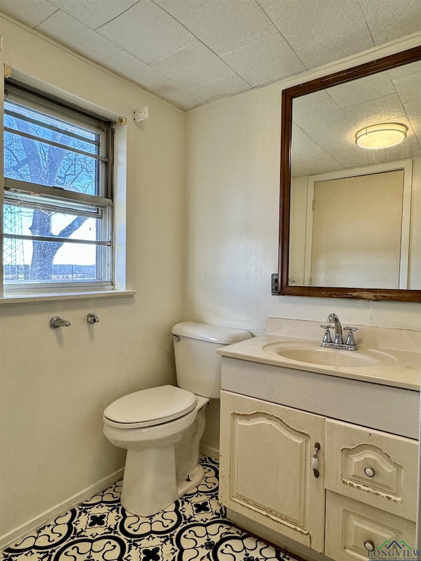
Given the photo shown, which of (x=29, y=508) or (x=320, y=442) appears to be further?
(x=29, y=508)

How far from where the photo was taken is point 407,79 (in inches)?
56.2

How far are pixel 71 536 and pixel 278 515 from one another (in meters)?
0.87

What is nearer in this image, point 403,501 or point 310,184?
point 403,501

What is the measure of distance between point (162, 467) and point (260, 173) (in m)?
1.57

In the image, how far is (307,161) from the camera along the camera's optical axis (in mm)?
1688

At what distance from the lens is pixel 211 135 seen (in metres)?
2.03

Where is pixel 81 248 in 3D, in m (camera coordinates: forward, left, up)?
(1.72, 0.66, 0.16)

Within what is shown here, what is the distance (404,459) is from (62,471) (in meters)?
1.43

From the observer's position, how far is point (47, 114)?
1.56 metres

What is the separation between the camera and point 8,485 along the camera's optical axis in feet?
4.51

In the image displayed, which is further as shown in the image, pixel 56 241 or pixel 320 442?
pixel 56 241

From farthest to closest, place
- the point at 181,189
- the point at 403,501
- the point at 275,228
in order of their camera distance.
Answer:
the point at 181,189, the point at 275,228, the point at 403,501

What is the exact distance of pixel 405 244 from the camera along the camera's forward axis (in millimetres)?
1450

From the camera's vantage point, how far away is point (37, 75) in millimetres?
1428

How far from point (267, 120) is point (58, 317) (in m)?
1.46

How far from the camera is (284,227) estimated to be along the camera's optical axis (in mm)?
1741

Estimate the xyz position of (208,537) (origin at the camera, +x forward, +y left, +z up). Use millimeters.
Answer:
(1421, 10, -1082)

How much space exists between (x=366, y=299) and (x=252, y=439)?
31.1 inches

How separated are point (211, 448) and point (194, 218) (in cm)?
142

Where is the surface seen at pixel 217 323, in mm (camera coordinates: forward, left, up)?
(2037, -42, -262)

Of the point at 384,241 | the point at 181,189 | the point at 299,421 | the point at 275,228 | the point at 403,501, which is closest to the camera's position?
the point at 403,501

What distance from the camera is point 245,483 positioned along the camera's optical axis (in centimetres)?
140
